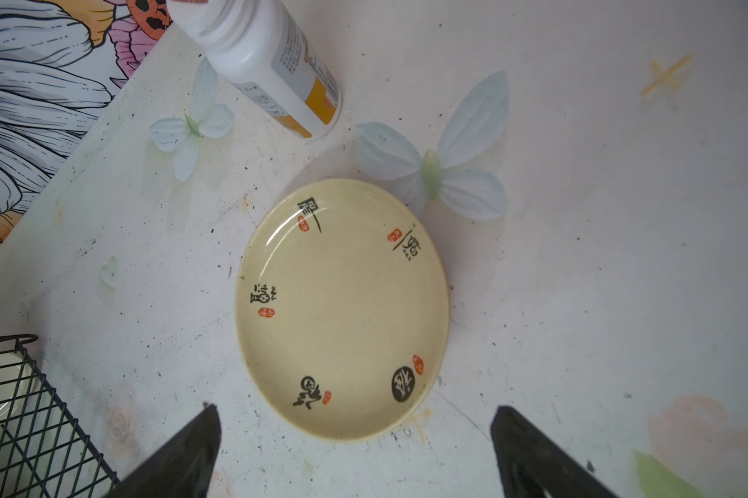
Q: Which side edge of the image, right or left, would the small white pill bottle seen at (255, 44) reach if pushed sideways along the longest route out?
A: Right
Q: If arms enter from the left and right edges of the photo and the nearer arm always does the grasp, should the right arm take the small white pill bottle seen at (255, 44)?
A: No
